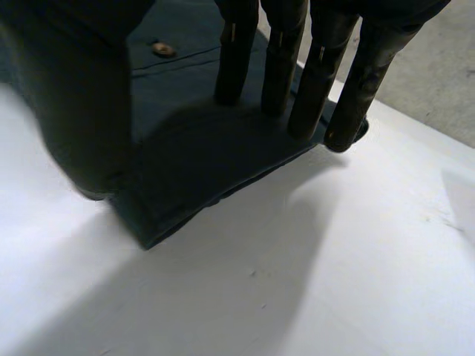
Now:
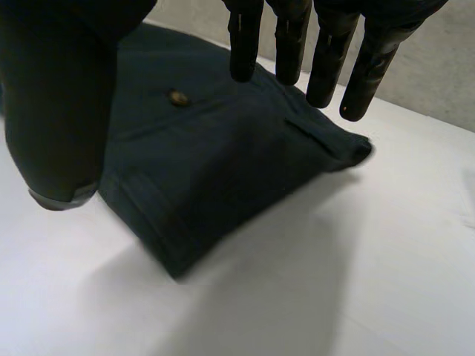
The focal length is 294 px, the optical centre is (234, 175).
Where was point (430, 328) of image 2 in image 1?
[411, 326]
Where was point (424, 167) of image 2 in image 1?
[407, 164]
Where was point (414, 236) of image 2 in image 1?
[397, 231]
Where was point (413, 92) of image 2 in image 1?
[398, 91]
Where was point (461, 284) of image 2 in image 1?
[441, 282]
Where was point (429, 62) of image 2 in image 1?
[417, 62]
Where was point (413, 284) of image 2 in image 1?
[395, 279]
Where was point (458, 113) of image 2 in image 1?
[438, 116]
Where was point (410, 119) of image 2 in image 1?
[394, 117]
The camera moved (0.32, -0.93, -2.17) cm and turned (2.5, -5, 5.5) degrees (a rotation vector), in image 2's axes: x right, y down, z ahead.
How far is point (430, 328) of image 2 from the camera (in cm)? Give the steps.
Match in image 1: (411, 326)
Lens distortion: small
Without the rotation = (411, 326) rotated by (-2.5, 5, -5.5) degrees = (469, 332)
Parallax in x = 469 - 430 = 39 px
Pixels from centre = 469 - 234 = 235 px
Depth = (focal length * move right - pixels from centre * move ahead) / parallax = (294 * 0.32 - 235 * (-2.17)) / 39 = (94.08 - (-509.95)) / 39 = 604.03 / 39 = 15.5 cm
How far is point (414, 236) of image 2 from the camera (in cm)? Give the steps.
Match in image 1: (397, 231)
Lens distortion: small
Without the rotation = (397, 231) rotated by (-2.5, 5, -5.5) degrees = (440, 230)
Parallax in x = 440 - 414 = 26 px
Pixels from centre = 440 - 234 = 206 px
Depth = (focal length * move right - pixels from centre * move ahead) / parallax = (294 * 0.32 - 206 * (-2.17)) / 26 = (94.08 - (-447.02)) / 26 = 541.1 / 26 = 20.8 cm
